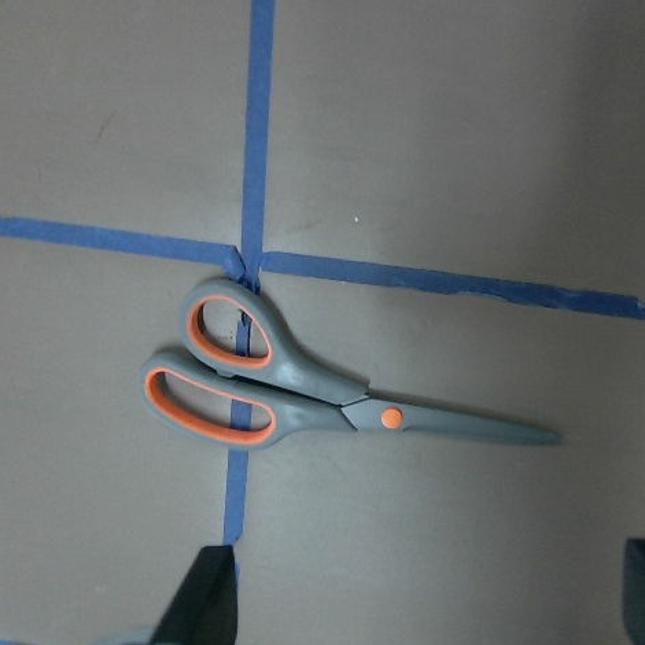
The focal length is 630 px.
For the jaws to point directly at the scissors, the camera frame direction is up.
Relative to the end effector, the scissors falls on the left.
For the fingertips to be even with the scissors, the arm must advance 5.3 inches.
